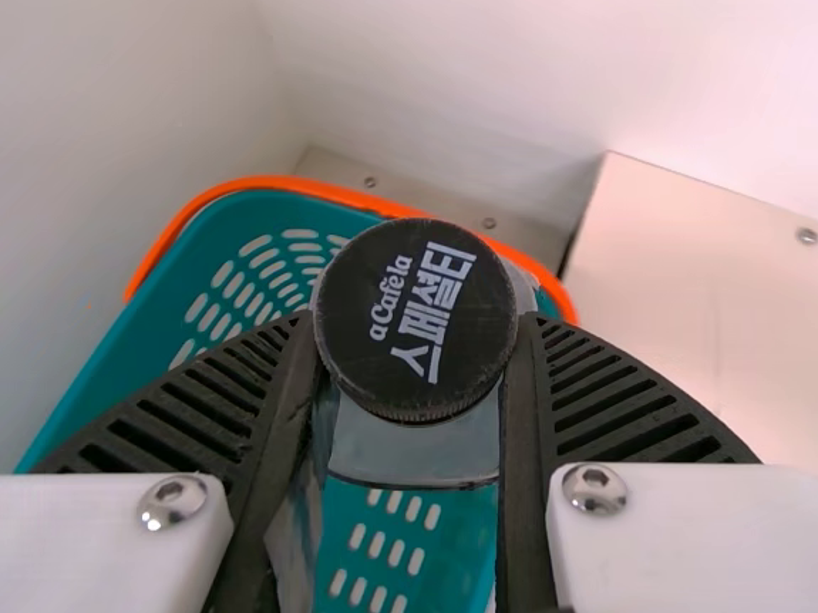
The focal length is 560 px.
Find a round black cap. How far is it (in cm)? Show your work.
Pixel: (416, 320)
Opposite edges: (414, 219), (414, 423)
Size in the image = 423 - 219 = 204 px
Actual size ≈ 4.0 cm
Depth = focal length · actual size / size in the image = 560 · 4.0 / 204 = 11.0 cm
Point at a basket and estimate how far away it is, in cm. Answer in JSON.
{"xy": [238, 260], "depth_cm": 41.1}
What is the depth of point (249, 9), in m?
0.45
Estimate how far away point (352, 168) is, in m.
0.61
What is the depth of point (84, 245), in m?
0.39
